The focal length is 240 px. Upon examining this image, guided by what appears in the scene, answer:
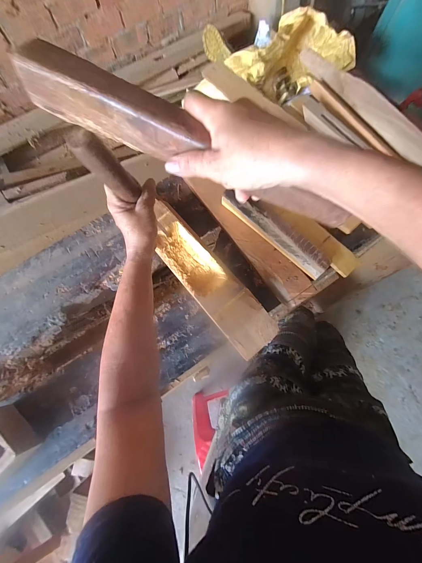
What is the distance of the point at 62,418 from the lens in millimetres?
450

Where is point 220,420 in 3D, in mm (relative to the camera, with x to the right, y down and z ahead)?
(22, 311, 539)

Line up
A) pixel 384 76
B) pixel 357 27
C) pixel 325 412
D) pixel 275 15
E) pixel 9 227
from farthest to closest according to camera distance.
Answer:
1. pixel 357 27
2. pixel 384 76
3. pixel 275 15
4. pixel 9 227
5. pixel 325 412

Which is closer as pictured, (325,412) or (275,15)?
(325,412)

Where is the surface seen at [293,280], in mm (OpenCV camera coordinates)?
(163, -2, 479)

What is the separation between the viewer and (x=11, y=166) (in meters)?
1.043

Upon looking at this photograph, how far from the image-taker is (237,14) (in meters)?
1.282

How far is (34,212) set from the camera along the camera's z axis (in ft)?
2.719

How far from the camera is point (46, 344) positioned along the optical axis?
1.728 ft

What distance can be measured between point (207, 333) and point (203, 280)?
108mm

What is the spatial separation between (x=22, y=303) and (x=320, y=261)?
613mm

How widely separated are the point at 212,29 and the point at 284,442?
161.2cm

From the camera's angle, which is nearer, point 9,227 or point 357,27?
point 9,227

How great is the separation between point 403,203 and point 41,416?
0.612 metres

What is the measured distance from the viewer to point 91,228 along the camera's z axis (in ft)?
1.796

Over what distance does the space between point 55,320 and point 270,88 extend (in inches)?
49.04

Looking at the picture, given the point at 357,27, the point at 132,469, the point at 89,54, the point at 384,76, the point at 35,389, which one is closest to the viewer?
the point at 132,469

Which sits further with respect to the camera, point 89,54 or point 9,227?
point 89,54

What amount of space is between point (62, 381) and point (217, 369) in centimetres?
74.3

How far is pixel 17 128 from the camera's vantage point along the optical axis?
0.957m

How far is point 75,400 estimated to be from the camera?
1.482 ft

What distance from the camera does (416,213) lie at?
15.6cm

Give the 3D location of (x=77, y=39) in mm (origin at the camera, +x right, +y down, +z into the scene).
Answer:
(-555, -1003, 997)
